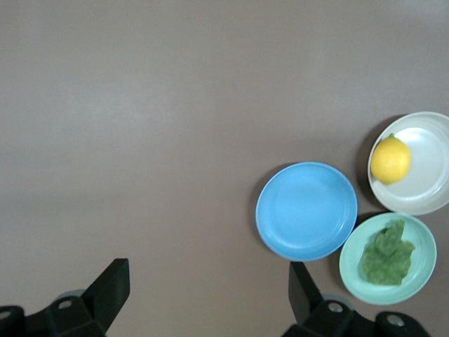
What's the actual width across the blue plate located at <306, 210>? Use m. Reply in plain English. Side to side, the width of the blue plate located at <306, 210> is about 0.195 meters.
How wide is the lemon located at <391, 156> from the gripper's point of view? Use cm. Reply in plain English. The width of the lemon located at <391, 156> is 6.9 centimeters.
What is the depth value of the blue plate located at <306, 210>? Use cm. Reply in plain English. The blue plate located at <306, 210> sits 54.3 centimeters from the camera.
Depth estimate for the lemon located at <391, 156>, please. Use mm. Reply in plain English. Looking through the camera, the lemon located at <391, 156> is about 479 millimeters away.
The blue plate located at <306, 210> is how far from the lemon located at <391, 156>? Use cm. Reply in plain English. Between the lemon located at <391, 156> and the blue plate located at <306, 210>, the distance is 18.2 centimeters.
